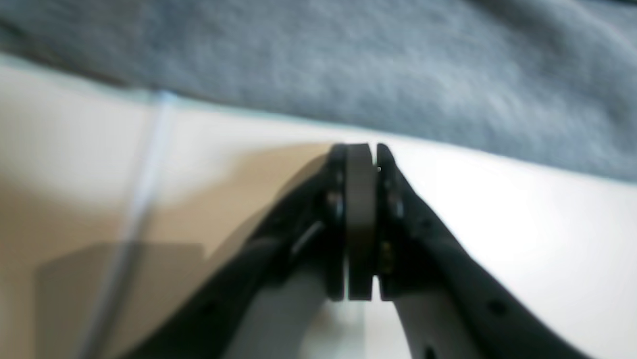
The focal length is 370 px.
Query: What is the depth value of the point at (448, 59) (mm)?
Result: 133 mm.
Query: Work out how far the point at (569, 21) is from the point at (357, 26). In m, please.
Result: I get 0.079 m.
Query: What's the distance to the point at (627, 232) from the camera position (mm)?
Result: Estimated at 128 mm.
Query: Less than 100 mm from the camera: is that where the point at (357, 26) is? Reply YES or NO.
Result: NO
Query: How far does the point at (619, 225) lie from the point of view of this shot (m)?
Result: Its depth is about 0.128 m.
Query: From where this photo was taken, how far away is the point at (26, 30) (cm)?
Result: Approximately 12.0 cm.
